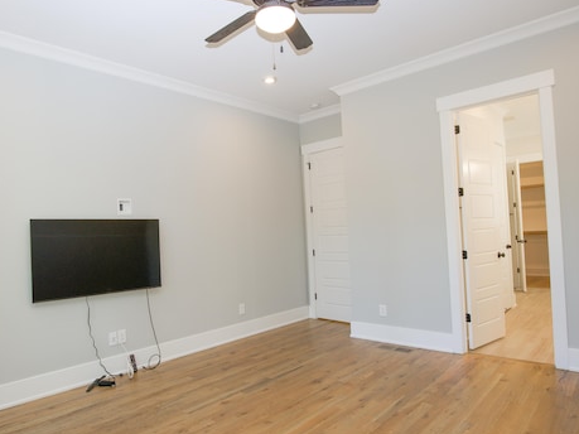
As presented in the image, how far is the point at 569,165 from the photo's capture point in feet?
11.4

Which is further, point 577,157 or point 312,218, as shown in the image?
point 312,218

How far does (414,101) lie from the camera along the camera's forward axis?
4290 mm

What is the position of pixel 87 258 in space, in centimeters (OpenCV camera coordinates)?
(-179, 36, 332)

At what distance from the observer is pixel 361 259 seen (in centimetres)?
468

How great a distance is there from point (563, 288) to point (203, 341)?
3473 millimetres

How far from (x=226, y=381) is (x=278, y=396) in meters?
0.57

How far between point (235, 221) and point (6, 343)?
2.64 m

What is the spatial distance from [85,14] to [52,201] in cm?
153

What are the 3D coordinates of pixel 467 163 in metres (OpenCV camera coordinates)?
(1.82, -0.55, 4.23)

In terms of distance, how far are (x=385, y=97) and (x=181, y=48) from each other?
228 cm

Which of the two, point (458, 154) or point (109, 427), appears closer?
point (109, 427)

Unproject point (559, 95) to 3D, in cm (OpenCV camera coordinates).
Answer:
(226, -102, 352)

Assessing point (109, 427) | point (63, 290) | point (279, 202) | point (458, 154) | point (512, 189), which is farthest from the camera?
point (512, 189)

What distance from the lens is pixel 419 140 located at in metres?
4.26

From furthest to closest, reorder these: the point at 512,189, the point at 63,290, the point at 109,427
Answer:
1. the point at 512,189
2. the point at 63,290
3. the point at 109,427

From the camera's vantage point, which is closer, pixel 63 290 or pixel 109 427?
pixel 109 427

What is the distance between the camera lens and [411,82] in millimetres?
4311

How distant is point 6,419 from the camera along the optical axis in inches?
106

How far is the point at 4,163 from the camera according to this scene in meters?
3.00

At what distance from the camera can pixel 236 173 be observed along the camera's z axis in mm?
4885

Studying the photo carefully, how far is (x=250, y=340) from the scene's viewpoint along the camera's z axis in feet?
15.4

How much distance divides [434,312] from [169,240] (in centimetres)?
287
